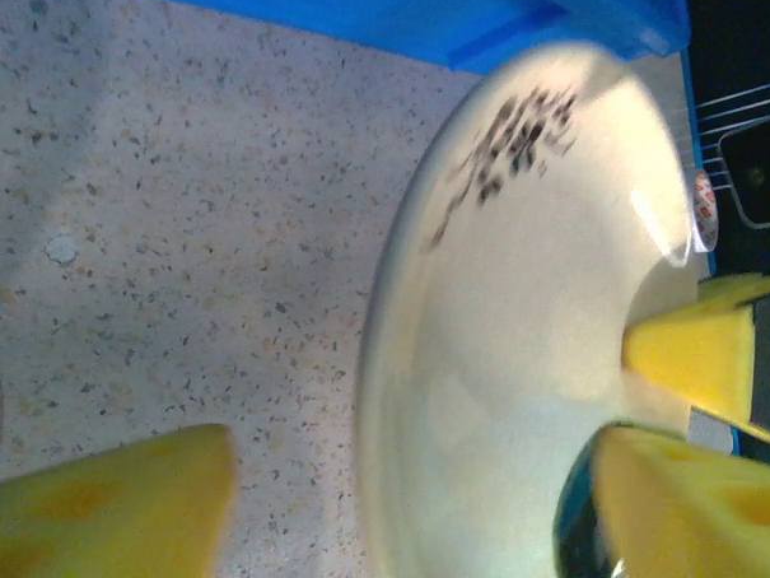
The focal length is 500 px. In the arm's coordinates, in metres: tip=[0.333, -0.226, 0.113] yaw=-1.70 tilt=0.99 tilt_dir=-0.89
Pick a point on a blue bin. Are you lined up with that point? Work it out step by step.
Blue bin: pixel (465, 18)
Spot straight below the gripper: (197, 413)
Error right in the image ≈ 0.077 m
Error up in the image ≈ 0.159 m
Image right, in the arm's axes = (cos(yaw), sin(yaw)) = (cos(-1.70), sin(-1.70)) = (-0.129, -0.992)
Image up, in the arm's axes = (-sin(yaw), cos(yaw)) = (0.992, -0.129)
Move = error right × image right + error up × image up = 0.077 × (-0.129, -0.992) + 0.159 × (0.992, -0.129) = (0.148, -0.097) m
Goal = tip + move = (0.333, -0.226) + (0.148, -0.097) = (0.481, -0.323) m
Length of the move = √(0.148² + (-0.097)²) = 0.177 m
Lined up (within 0.02 m)? 0.177 ≥ 0.02, so no
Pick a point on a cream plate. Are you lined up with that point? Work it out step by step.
Cream plate: pixel (541, 231)
Spot straight below the gripper: (197, 413)
Error right in the image ≈ 0.042 m
Error up in the image ≈ 0.051 m
Image right, in the arm's axes = (cos(yaw), sin(yaw)) = (cos(-1.70), sin(-1.70)) = (-0.129, -0.992)
Image up, in the arm's axes = (-sin(yaw), cos(yaw)) = (0.992, -0.129)
Move = error right × image right + error up × image up = 0.042 × (-0.129, -0.992) + 0.051 × (0.992, -0.129) = (0.045, -0.048) m
Goal = tip + move = (0.333, -0.226) + (0.045, -0.048) = (0.378, -0.274) m
Length of the move = √(0.045² + (-0.048)²) = 0.066 m
Lined up (within 0.02 m)? 0.066 ≥ 0.02, so no
